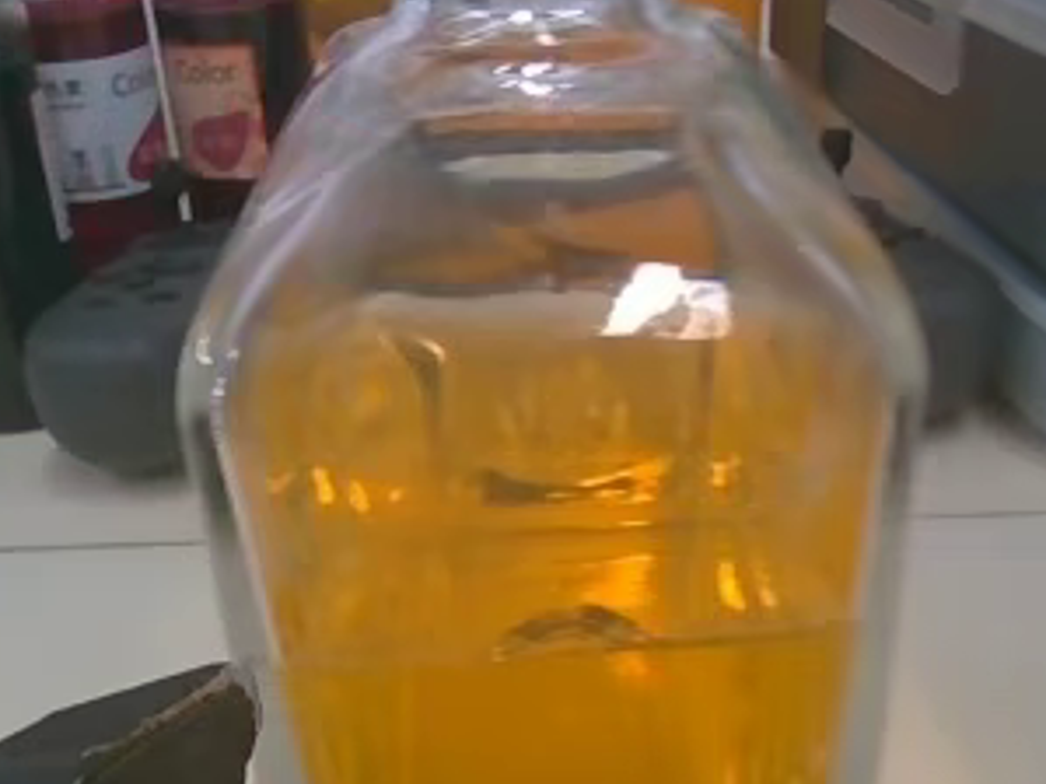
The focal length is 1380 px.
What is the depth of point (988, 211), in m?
0.31
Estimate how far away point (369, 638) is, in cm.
11.2
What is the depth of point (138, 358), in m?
0.28
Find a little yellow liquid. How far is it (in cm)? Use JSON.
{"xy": [568, 554], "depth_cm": 10.9}
